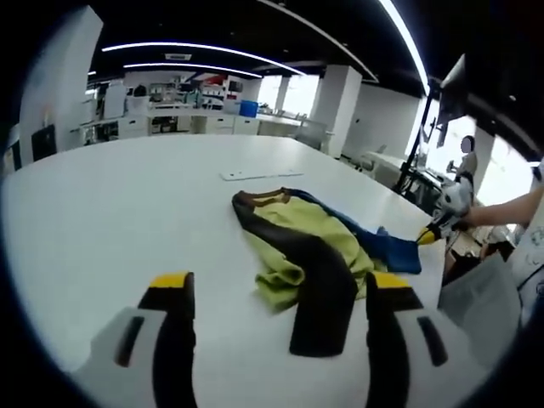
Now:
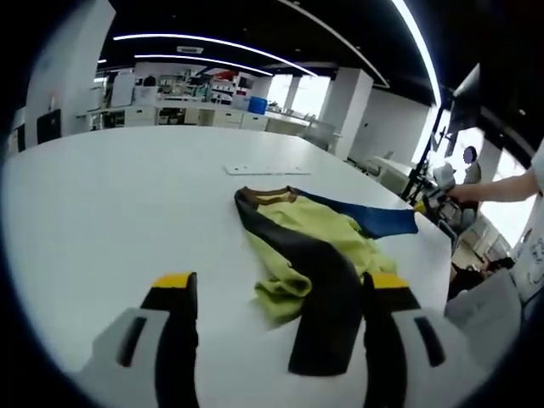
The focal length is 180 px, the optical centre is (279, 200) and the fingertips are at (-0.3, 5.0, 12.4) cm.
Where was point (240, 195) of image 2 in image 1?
[237, 199]
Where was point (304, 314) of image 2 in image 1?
[301, 301]
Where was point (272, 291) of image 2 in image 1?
[270, 281]
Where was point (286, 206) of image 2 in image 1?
[280, 206]
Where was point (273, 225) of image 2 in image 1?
[268, 224]
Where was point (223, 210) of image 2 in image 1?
[220, 214]
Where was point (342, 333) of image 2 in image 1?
[335, 315]
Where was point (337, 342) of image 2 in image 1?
[333, 324]
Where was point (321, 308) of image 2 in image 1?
[315, 294]
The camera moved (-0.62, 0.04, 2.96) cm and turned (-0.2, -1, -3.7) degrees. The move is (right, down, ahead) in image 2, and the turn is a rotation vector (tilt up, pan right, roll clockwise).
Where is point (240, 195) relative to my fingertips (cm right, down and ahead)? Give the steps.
Same point in image 1: (237, 199)
Lens distortion: small
With the camera's turn undone = (237, 199) rotated by (0.2, 1, 3.7) degrees = (240, 196)
Parallax in y = 196 - 195 = 1 px, too small to triangulate
Depth by eye ≈ 35.2 cm
Right of the camera = (x - centre x) * depth / focal length = (240 - 279) * 35.2 / 180 = -7.6 cm
Down from the camera = (y - centre y) * depth / focal length = (195 - 200) * 35.2 / 180 = -1.0 cm
Offset = (right, down, depth) - fingertips = (-7.6, -1.0, 35.2) - (-0.3, 5.0, 12.4) = (-7.3, -6.0, 22.8) cm
Between the fingers? no
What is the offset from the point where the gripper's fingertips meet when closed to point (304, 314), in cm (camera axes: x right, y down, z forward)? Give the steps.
Same point in image 1: (301, 301)
Lens distortion: too large to triangulate
Depth by eye ≈ 17.1 cm
Right of the camera ≈ 2.8 cm
Down from the camera ≈ 12.9 cm
Offset = (right, down, depth) - fingertips = (2.8, 12.9, 17.1) - (-0.3, 5.0, 12.4) = (3.1, 7.9, 4.7) cm
Between the fingers? no
